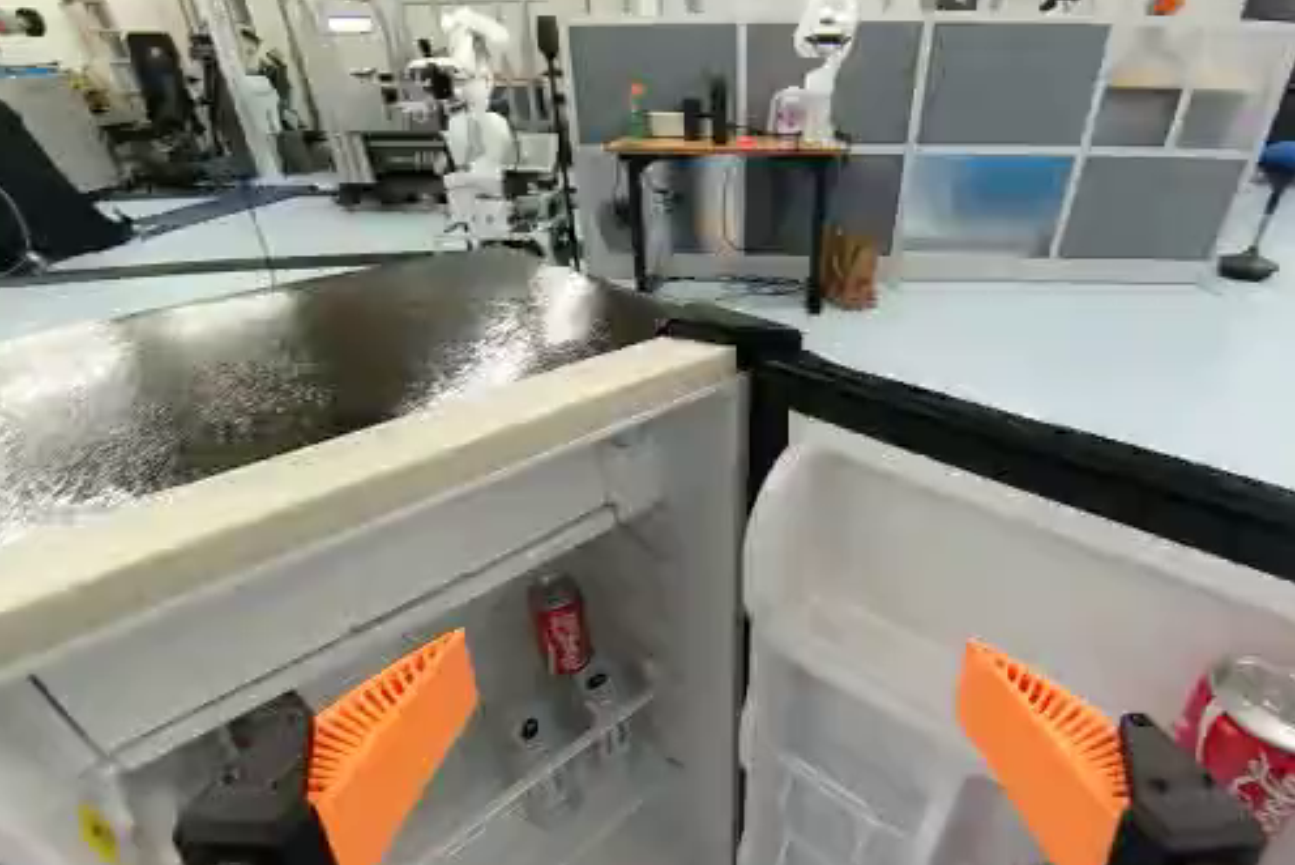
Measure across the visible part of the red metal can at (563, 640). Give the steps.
True span ≈ 11.3 cm
Edge pixels: (552, 577), (570, 675)
Span in pixels = √((570 − 552)² + (675 − 577)²) = 100 px
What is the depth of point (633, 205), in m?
2.924
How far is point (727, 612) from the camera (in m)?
0.557
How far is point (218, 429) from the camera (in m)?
0.313
